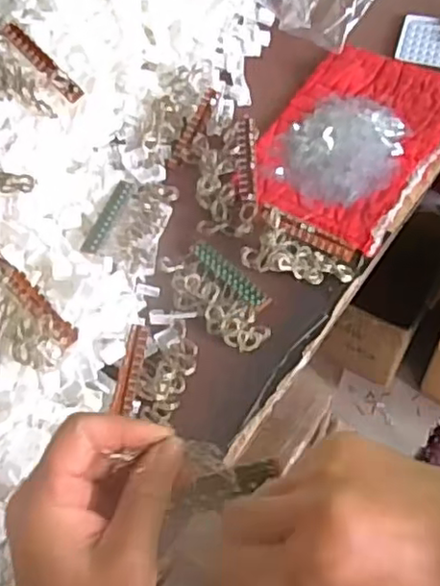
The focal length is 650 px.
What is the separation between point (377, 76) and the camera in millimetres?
905

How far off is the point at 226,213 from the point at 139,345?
8.02 inches

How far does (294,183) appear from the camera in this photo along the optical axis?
2.742 ft

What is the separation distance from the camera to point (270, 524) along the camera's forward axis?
0.924 feet

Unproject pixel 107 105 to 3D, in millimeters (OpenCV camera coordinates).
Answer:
(-149, -251, 879)

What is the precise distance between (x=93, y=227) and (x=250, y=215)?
0.19 m

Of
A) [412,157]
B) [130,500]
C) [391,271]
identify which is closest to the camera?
[130,500]

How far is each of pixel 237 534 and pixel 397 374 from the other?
1.19 meters

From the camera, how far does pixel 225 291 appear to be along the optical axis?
0.77 meters

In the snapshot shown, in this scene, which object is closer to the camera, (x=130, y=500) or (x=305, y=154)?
(x=130, y=500)

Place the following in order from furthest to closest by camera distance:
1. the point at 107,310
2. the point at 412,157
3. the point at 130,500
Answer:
the point at 412,157, the point at 107,310, the point at 130,500

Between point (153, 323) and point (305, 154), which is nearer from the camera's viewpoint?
point (153, 323)

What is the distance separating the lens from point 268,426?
4.206 ft

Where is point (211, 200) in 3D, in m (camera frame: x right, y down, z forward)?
(-0.009, -0.118, 0.828)

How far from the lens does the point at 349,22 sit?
935 millimetres

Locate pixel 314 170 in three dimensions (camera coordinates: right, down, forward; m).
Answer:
(0.124, -0.160, 0.838)

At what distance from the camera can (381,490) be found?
274 millimetres

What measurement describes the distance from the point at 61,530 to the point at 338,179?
0.64 metres

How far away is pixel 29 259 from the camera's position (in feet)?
2.46

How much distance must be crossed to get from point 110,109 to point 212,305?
0.32 meters

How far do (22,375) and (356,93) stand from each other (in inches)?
22.64

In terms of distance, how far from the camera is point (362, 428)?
142.9cm

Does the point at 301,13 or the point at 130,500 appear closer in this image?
the point at 130,500
